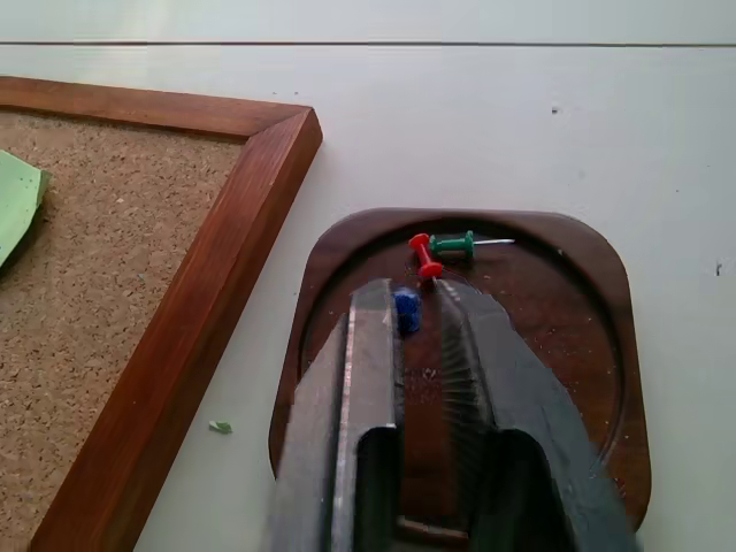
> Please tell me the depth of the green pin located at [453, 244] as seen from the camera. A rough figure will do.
130 millimeters.
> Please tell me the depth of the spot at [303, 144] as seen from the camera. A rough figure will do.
161 millimeters.
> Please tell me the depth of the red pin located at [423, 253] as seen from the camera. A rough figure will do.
126 millimeters.
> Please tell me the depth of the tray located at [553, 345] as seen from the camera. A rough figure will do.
117 millimeters.
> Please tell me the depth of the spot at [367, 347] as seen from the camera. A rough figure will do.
72 millimeters.
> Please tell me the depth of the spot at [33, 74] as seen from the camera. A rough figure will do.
212 millimeters.
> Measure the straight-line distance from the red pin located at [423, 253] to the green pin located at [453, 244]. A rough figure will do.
10 millimeters.
